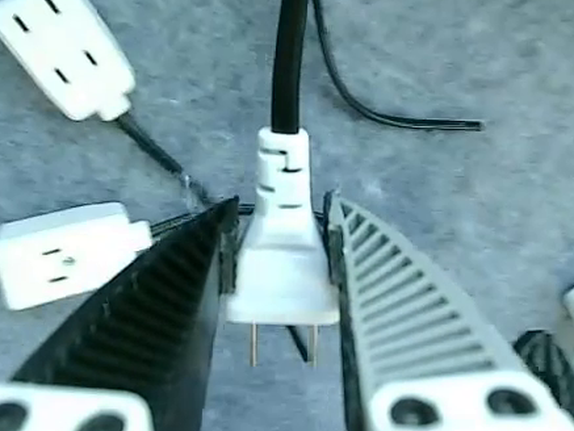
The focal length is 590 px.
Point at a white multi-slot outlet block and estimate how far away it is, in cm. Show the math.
Location: (63, 41)
Edges: (31, 76), (105, 25)
Apparent span = √((105 − 31)² + (76 − 25)²) = 90 px
Actual span ≈ 3.1 cm
Distance = focal length × actual span / apparent span = 590 × 3.1 / 90 = 20.3 cm
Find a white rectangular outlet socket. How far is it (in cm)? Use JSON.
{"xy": [63, 252], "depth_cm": 23.0}
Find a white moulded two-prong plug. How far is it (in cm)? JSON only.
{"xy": [283, 267], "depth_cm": 12.3}
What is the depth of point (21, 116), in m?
0.228
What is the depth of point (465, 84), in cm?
26.1
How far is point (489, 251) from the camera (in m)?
0.287
